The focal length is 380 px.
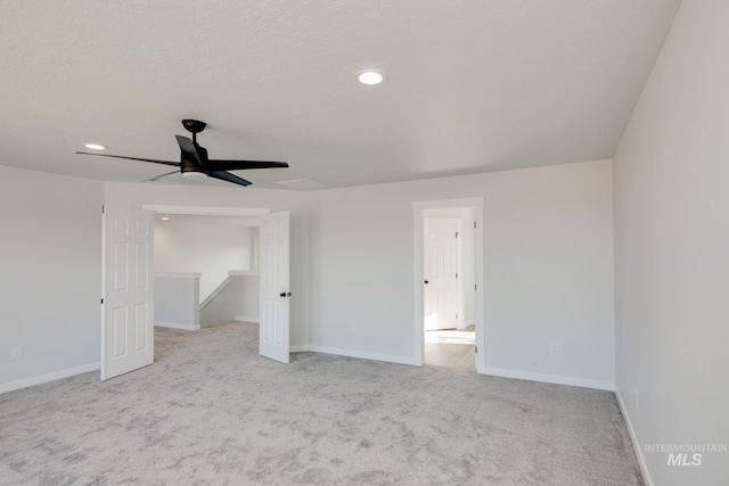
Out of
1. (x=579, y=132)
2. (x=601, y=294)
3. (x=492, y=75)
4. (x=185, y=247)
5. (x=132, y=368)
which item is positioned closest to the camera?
(x=492, y=75)

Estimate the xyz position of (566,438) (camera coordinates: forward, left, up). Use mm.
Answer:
(2818, -1506, -1460)

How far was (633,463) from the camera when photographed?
2.48 meters

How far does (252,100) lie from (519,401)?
3407 millimetres

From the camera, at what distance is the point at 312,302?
544cm

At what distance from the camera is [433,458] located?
258 cm

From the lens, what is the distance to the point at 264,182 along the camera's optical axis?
15.9 ft

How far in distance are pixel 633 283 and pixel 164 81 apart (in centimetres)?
327

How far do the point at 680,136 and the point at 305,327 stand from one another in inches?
187

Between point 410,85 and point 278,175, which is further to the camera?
point 278,175

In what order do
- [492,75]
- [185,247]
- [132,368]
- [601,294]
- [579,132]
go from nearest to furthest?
[492,75] < [579,132] < [601,294] < [132,368] < [185,247]

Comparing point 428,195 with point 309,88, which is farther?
point 428,195

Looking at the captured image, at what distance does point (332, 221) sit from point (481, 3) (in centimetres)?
405

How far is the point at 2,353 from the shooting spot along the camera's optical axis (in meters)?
3.91

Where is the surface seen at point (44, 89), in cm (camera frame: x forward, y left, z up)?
(212, 179, 86)

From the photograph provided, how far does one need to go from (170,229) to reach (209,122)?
24.5ft

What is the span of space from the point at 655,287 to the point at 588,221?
2071 millimetres

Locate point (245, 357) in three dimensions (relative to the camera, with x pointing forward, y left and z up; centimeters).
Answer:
(507, 160, -154)

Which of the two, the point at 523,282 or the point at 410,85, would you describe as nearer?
the point at 410,85

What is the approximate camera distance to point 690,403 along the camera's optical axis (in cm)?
149

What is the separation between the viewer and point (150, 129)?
9.11 feet

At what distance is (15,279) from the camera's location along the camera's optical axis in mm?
4016

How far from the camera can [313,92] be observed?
2.17 meters
